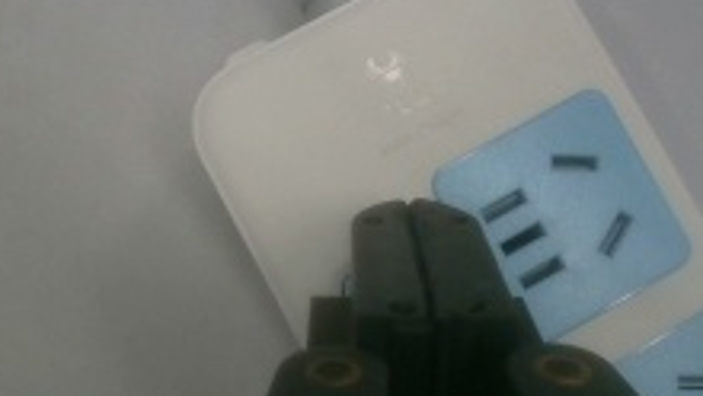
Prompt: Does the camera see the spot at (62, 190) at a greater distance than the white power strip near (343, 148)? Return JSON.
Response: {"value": true}

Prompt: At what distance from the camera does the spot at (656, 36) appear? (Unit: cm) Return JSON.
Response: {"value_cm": 15.1}

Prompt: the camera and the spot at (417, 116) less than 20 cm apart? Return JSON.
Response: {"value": true}

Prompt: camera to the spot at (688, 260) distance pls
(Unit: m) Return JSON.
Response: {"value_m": 0.116}

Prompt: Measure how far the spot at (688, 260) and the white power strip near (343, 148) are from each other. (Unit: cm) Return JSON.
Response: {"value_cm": 6.1}

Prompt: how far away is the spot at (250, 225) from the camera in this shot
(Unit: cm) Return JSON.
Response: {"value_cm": 11.5}

